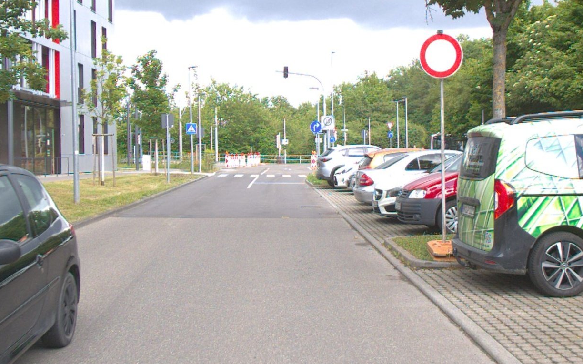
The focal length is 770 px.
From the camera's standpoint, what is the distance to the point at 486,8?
11.7m

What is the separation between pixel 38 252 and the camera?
4.76 m

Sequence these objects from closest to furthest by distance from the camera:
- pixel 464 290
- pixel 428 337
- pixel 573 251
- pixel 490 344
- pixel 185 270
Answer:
1. pixel 490 344
2. pixel 428 337
3. pixel 573 251
4. pixel 464 290
5. pixel 185 270

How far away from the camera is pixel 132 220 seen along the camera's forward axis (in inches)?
687

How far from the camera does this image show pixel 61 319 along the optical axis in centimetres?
591

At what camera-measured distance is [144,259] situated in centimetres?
1110

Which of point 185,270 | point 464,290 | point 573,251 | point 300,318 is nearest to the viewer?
point 300,318

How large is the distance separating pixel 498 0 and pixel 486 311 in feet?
18.7

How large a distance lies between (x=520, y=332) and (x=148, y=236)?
881cm

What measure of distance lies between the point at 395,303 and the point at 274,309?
1326 mm

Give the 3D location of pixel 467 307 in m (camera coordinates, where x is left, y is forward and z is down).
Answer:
(-1.75, 7.71, 1.19)

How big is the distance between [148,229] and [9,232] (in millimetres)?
10714

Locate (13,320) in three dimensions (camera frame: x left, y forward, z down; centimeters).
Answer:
(164, 455, 78)

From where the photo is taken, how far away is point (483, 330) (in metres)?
6.73

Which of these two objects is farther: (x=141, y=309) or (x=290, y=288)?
(x=290, y=288)

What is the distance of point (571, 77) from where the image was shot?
25.5 m

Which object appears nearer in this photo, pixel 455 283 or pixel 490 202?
pixel 490 202

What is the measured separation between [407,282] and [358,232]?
18.5 ft

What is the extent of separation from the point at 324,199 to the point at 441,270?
15167 millimetres

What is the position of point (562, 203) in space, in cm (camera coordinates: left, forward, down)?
(-279, 795, 21)

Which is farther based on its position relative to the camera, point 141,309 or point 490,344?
point 141,309

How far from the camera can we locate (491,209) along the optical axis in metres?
8.15

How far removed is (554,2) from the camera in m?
32.1
